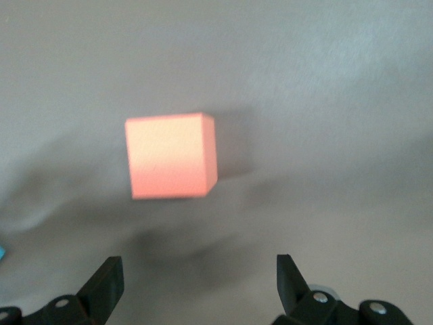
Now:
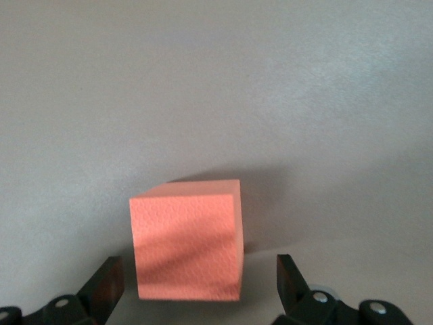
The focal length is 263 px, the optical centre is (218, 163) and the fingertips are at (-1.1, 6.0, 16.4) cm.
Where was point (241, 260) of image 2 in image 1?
[213, 179]
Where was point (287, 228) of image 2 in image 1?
[253, 159]
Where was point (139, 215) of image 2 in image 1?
[132, 133]
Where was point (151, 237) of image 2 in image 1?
[141, 150]
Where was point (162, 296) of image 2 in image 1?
[150, 194]
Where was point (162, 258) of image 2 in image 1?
[149, 166]
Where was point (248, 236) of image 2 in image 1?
[221, 166]
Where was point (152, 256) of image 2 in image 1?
[142, 163]
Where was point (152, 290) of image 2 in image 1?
[142, 190]
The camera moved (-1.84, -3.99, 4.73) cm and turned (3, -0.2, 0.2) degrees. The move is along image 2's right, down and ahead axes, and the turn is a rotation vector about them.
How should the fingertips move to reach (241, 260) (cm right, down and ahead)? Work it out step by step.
Same point in image 1: (213, 179)
Lens distortion: small
Without the rotation = (213, 179) rotated by (-3, 0.2, -0.2) degrees = (214, 193)
Parallax in y = 193 - 260 = -67 px
Pixels from centre = 193 - 163 = 30 px
Depth = (focal length * move down - pixels from centre * move ahead) / parallax = (263 * (-3.99) - 30 * 4.73) / (-67) = (-1049.37 - 141.9) / (-67) = -1191.27 / (-67) = 17.8 cm
Right of the camera = (x - centre x) * depth / focal length = (241 - 218) * 17.8 / 263 = 1.6 cm
Down from the camera = (y - centre y) * depth / focal length = (260 - 163) * 17.8 / 263 = 6.6 cm
Offset = (right, down, depth) - fingertips = (1.6, 6.6, 17.8) - (-1.1, 6.0, 16.4) = (2.7, 0.6, 1.4) cm
Between the fingers? maybe
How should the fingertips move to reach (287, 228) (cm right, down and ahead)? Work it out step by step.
Same point in image 1: (253, 159)
Lens distortion: small
Without the rotation = (253, 159) rotated by (-3, 0.2, -0.2) degrees = (254, 173)
Parallax in y = 173 - 228 = -55 px
Pixels from centre = 173 - 163 = 10 px
Depth = (focal length * move down - pixels from centre * move ahead) / parallax = (263 * (-3.99) - 10 * 4.73) / (-55) = (-1049.37 - 47.3) / (-55) = -1096.67 / (-55) = 19.9 cm
Right of the camera = (x - centre x) * depth / focal length = (287 - 218) * 19.9 / 263 = 5.2 cm
Down from the camera = (y - centre y) * depth / focal length = (228 - 163) * 19.9 / 263 = 4.9 cm
Offset = (right, down, depth) - fingertips = (5.2, 4.9, 19.9) - (-1.1, 6.0, 16.4) = (6.3, -1.1, 3.5) cm
Between the fingers? no
